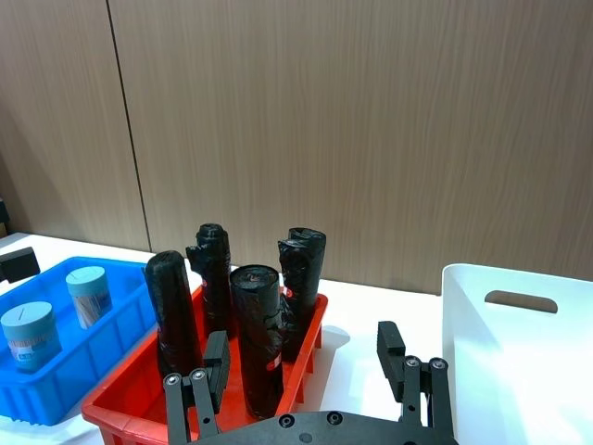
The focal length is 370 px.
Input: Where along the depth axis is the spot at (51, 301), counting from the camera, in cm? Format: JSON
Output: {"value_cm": 54.3}
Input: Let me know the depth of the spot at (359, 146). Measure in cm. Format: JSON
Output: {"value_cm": 55.9}
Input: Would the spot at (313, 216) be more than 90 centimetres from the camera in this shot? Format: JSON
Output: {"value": false}
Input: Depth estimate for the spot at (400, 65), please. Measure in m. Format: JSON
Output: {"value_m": 0.502}
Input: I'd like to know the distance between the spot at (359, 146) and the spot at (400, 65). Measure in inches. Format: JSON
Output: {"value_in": 4.9}
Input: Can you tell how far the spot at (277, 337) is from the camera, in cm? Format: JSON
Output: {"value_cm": 34.7}
